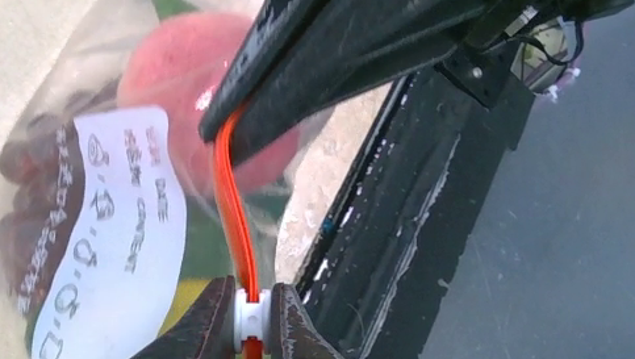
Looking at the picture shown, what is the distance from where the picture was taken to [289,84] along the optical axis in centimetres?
13.7

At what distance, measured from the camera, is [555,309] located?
20.87 inches

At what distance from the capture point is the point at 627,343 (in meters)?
0.58

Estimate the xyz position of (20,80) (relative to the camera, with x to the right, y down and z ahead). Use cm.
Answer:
(-17.7, -5.9, 32.8)

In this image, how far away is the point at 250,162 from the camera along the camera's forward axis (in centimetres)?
15.6

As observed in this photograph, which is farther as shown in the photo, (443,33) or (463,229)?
(463,229)

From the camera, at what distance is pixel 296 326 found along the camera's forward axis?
0.11m

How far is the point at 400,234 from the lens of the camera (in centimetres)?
45.1

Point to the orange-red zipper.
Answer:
(230,196)

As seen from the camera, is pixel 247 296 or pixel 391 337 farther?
pixel 391 337

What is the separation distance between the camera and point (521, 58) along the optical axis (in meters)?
0.54

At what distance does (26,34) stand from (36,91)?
0.04 meters

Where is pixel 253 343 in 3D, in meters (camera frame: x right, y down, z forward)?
(-0.015, 0.037, 0.127)

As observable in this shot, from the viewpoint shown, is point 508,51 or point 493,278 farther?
point 508,51

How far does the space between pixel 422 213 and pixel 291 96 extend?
34.2 centimetres

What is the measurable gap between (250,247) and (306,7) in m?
0.06

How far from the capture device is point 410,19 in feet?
0.41

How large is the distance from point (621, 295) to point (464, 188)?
230mm
